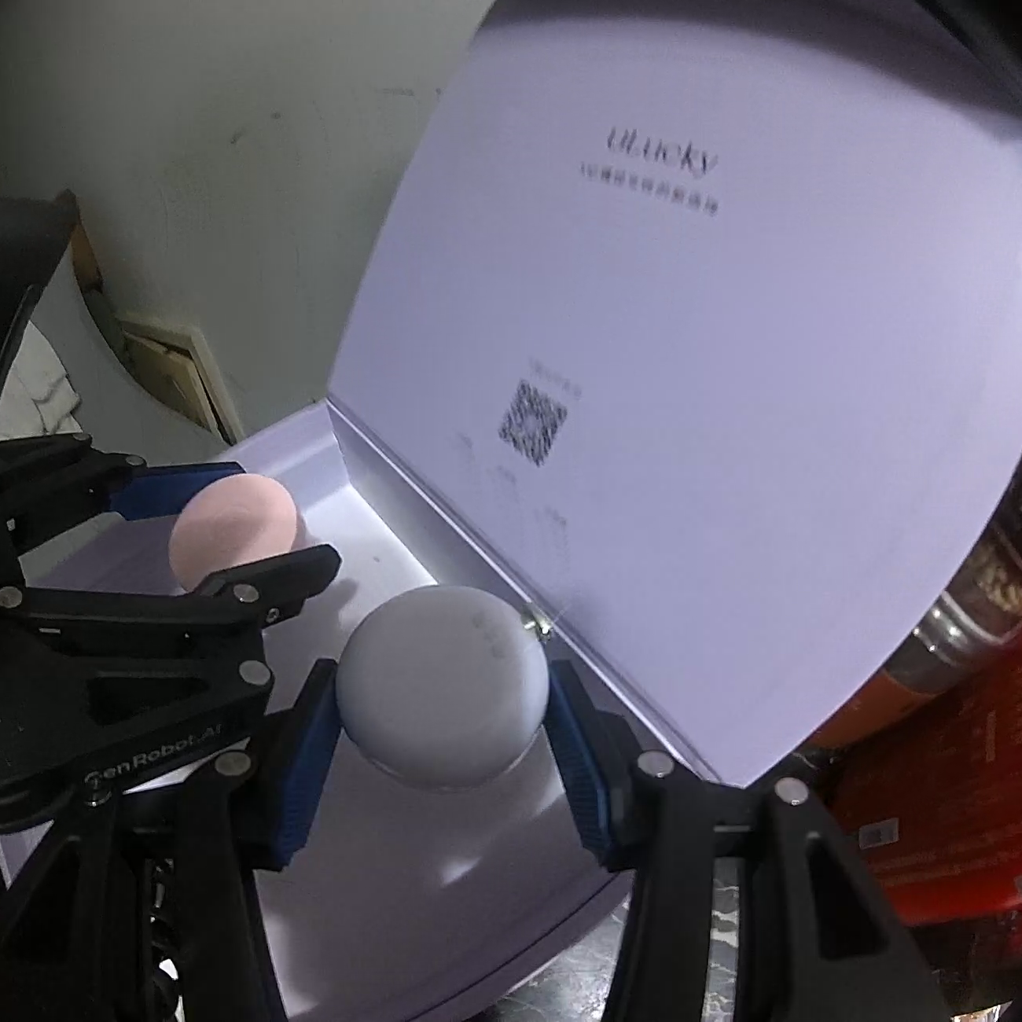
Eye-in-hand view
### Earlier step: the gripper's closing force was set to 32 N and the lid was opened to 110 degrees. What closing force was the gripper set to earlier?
32 N

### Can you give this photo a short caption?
Grippers handling rounded objects over an open box

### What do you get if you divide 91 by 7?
13

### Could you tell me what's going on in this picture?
Two black grippers with blue pads are working over an open pale lavender box. One holds a rounded whitish-grey object and the other holds a rounded pink one. A plain wall is behind the box, and a red package and a jar are off to the right.

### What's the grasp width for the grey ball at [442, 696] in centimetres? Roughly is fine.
5

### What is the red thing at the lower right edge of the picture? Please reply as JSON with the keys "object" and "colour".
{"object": "box or package with printed text", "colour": "red"}

